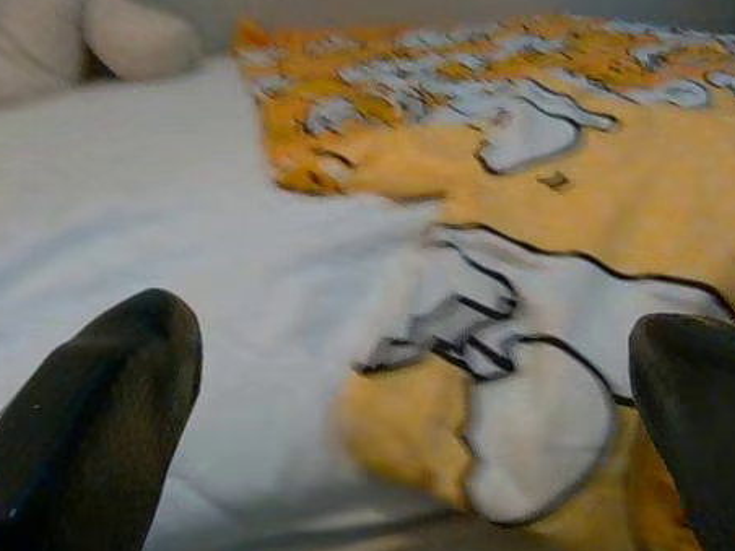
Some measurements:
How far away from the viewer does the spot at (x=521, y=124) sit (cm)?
Looks like 57.6 cm.

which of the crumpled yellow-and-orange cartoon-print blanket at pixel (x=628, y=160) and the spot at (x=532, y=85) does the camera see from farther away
My answer is the spot at (x=532, y=85).

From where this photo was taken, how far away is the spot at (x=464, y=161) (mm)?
Roughly 569 mm.

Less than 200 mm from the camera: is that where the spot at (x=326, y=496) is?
no

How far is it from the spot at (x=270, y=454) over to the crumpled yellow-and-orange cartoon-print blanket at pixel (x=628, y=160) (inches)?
roughly 13.7 in

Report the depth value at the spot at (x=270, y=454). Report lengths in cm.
Looks like 38.5 cm.

